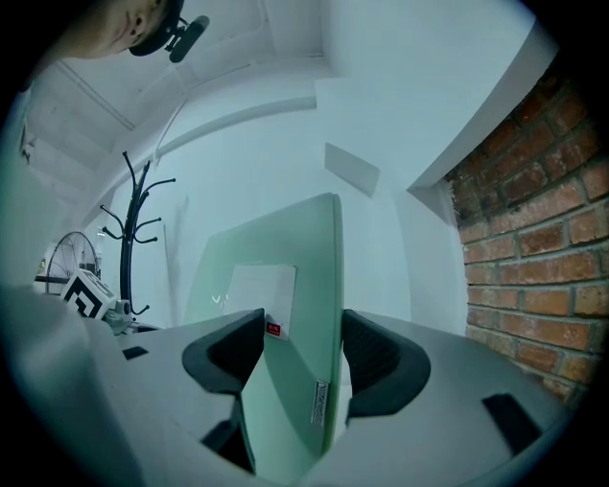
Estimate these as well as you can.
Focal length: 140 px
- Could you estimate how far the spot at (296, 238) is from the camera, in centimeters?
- About 11.3 cm
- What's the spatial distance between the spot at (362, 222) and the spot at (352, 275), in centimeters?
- About 19.7 cm
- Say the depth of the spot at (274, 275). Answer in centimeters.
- About 11.0 cm
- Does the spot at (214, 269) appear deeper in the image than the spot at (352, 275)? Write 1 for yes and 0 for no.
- 0
